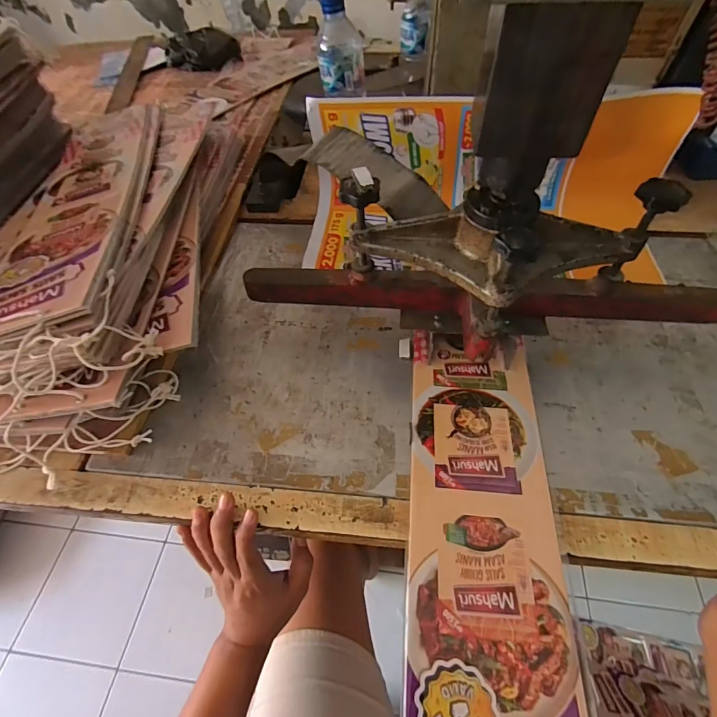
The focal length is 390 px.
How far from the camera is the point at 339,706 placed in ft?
1.503

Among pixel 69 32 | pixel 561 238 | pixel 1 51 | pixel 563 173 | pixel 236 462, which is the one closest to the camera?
pixel 561 238

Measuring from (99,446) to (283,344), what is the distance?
21.3 cm

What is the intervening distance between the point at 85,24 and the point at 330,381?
1982 millimetres

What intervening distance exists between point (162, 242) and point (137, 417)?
21.6 cm

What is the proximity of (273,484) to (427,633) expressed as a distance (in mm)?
177

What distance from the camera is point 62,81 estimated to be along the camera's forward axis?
1.009 metres

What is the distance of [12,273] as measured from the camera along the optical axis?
1.321 feet

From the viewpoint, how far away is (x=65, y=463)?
0.394 meters

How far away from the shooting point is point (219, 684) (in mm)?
381

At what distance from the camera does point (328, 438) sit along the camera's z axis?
1.313 feet

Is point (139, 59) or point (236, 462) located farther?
point (139, 59)

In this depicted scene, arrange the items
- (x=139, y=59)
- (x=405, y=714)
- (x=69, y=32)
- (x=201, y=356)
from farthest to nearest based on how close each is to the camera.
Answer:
(x=69, y=32) > (x=139, y=59) > (x=201, y=356) > (x=405, y=714)

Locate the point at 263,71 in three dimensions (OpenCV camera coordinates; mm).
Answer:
(-223, -676, 929)

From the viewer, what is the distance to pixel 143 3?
56.10 inches

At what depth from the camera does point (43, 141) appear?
27.99 inches

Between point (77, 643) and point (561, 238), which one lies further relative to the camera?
point (77, 643)

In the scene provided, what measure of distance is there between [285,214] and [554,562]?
57.3 cm

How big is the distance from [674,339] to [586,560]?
29.0 centimetres

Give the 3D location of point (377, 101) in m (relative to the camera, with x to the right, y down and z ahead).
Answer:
(0.025, -0.347, 0.532)

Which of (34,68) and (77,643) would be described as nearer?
(34,68)

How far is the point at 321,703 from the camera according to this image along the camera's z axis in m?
0.460

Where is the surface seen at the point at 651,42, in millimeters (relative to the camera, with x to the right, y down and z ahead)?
(320, -346, 432)
